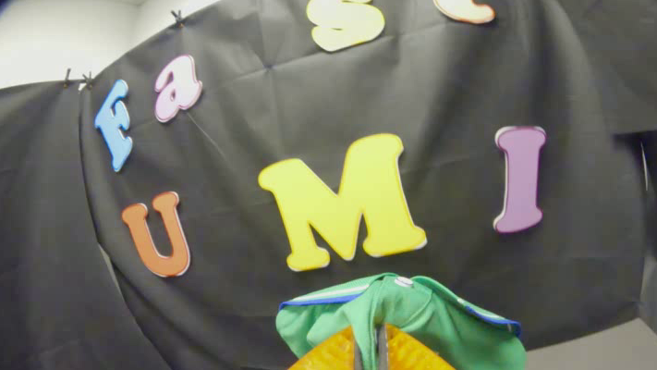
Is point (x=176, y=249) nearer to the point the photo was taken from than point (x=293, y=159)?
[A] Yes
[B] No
B
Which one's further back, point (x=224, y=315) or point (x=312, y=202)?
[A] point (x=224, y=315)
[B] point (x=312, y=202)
A
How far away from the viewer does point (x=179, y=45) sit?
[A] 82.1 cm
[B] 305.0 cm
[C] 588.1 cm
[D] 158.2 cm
A
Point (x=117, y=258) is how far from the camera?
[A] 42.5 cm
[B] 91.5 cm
B
